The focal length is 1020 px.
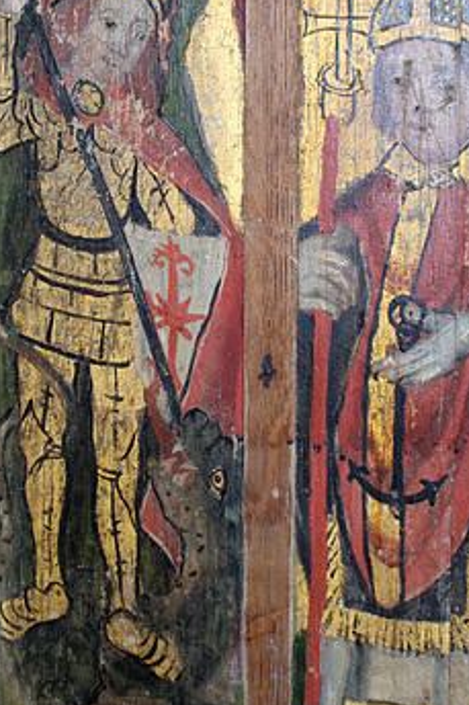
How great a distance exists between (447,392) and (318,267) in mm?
385

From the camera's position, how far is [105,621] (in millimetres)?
2297

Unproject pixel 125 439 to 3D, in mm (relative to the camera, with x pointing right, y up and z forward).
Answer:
(-239, -192, 2255)

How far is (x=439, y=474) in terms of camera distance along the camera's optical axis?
2208mm

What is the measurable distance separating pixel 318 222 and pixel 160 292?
0.37 metres

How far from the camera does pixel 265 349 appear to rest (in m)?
2.20

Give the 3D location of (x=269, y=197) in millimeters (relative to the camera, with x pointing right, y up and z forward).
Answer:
(74, 327, 2174)

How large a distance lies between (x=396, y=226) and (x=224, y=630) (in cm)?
96

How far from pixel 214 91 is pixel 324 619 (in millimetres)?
1169

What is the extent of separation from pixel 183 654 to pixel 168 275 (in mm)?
846

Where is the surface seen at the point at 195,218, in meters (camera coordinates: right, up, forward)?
(-0.08, 0.29, 2.20)

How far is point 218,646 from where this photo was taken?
7.49ft

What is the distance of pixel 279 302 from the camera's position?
219cm

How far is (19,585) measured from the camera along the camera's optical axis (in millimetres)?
2323

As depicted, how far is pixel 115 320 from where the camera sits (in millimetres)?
2233

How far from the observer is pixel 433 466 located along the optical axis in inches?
86.9

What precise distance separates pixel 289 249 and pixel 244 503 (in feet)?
1.84

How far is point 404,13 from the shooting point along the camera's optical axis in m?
2.13
